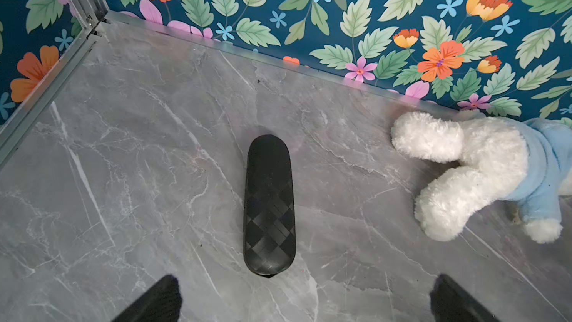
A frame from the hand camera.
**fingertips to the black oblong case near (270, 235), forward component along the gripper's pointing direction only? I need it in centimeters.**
The black oblong case near (270, 235) is 15.5 cm ahead.

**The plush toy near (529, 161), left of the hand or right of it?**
The answer is right.

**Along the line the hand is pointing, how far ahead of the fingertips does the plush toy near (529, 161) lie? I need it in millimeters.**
About 237 mm, forward only.

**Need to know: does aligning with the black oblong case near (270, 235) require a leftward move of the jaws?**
Yes.

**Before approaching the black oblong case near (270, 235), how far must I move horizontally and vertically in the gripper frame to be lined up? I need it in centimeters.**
The in-plane displacement from the gripper axis to the black oblong case near (270, 235) amounts to 4.6 cm left and 13.4 cm down.

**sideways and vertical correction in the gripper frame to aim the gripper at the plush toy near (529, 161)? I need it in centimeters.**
To line the gripper up with the plush toy near (529, 161) in its own frame, it should move 29.6 cm right and 9.2 cm down.

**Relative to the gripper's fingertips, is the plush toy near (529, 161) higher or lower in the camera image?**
The plush toy near (529, 161) is higher in the camera image.

